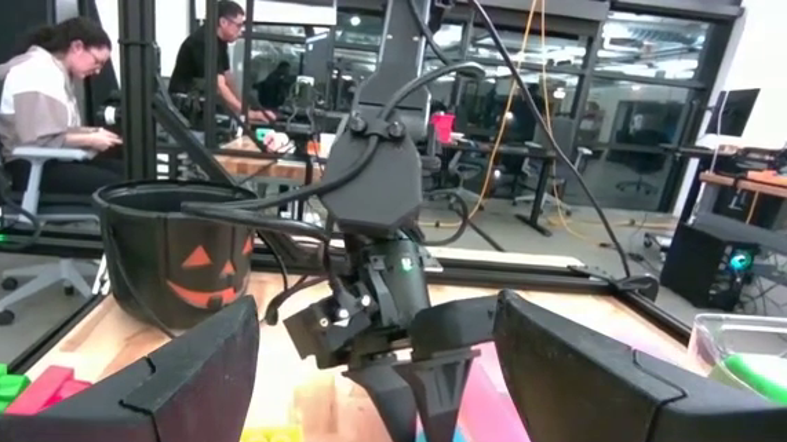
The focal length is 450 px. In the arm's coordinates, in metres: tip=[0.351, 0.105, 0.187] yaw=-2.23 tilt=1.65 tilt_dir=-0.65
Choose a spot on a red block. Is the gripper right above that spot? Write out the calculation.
Red block: pixel (57, 386)
Where the gripper would land: below the picture
Gap right in the picture: about -0.216 m
Gap up in the picture: about 0.184 m
Picture right, in the arm's axes = (cos(yaw), sin(yaw)) = (cos(-2.23), sin(-2.23)) = (-0.612, -0.790)
Picture up, in the arm's axes = (-sin(yaw), cos(yaw)) = (0.790, -0.612)
Move = gap right * picture right + gap up * picture up = -0.216 * (-0.612, -0.790) + 0.184 * (0.790, -0.612) = (0.278, 0.058) m
Goal = tip + move = (0.351, 0.105) + (0.278, 0.058) = (0.629, 0.163) m
Distance to move = sqrt(0.278^2 + 0.058^2) = 0.284 m
Lined up (within 0.02 m)? 0.284 >= 0.02, so no
